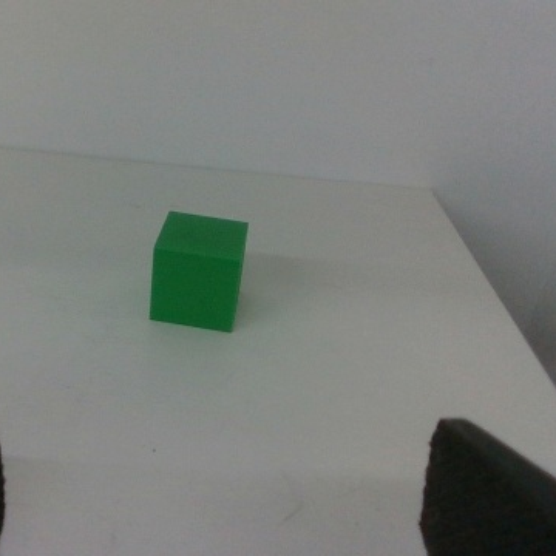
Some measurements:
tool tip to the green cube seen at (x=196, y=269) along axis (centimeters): 27.2
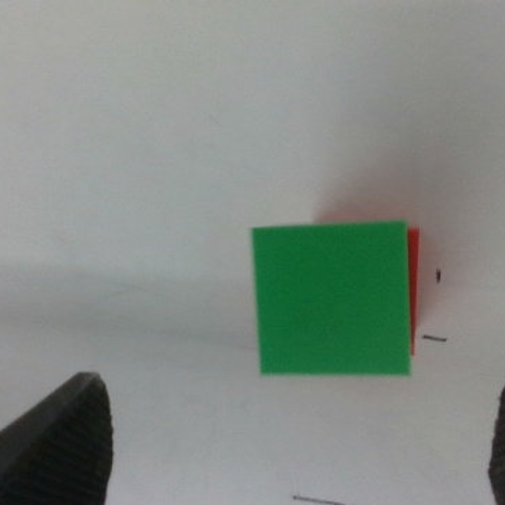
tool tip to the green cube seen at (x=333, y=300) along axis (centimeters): 10.1
